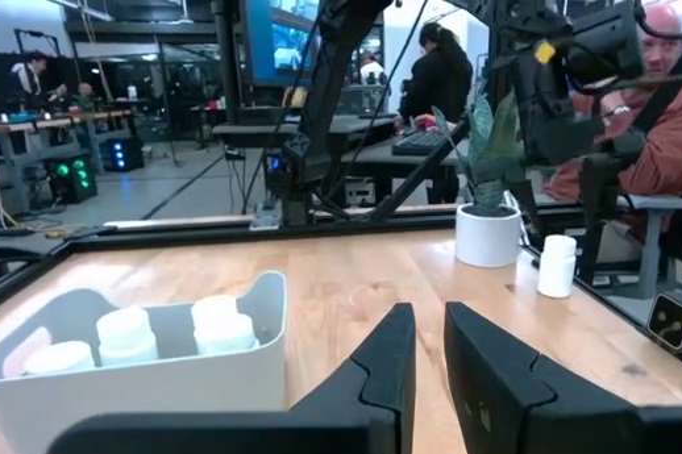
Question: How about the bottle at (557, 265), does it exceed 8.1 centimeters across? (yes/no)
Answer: no

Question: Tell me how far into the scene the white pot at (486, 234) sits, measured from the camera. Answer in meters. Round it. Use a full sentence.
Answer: The distance between the lens and the white pot at (486, 234) is 0.61 meters.

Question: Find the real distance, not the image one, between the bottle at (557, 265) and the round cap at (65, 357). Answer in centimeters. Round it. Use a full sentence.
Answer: The estimated distance from the round cap at (65, 357) to the bottle at (557, 265) is 49 centimeters.

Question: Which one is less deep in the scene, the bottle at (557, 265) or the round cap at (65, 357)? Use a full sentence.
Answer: Comparing how far the bottle at (557, 265) and the round cap at (65, 357) are from the camera, the nearer is the round cap.

